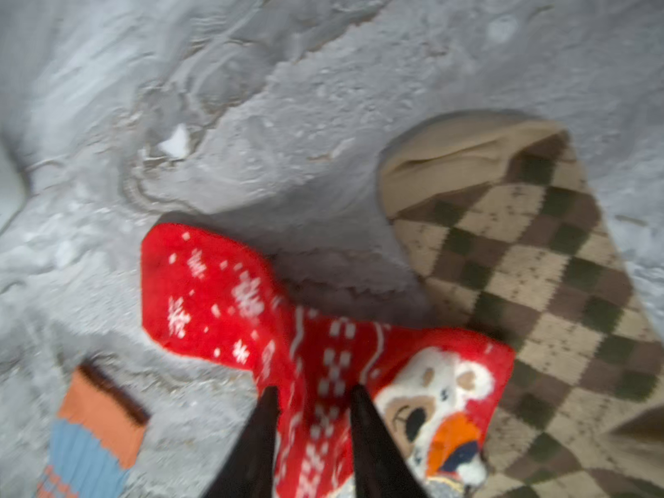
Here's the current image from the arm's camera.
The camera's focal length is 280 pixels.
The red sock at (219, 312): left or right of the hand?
Left.

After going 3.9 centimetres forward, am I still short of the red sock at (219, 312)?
Yes.

